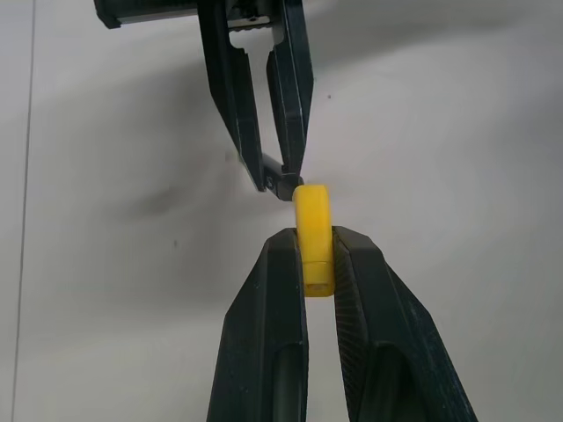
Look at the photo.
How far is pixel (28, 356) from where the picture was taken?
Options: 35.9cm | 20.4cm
20.4cm
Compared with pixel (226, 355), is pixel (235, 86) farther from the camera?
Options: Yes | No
Yes
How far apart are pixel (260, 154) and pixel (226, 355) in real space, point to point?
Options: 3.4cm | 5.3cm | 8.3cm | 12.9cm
8.3cm
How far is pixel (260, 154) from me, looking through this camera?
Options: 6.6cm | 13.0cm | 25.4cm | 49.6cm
13.0cm
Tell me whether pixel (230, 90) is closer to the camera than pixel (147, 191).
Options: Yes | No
Yes
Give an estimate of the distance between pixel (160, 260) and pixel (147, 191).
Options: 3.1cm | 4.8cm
4.8cm
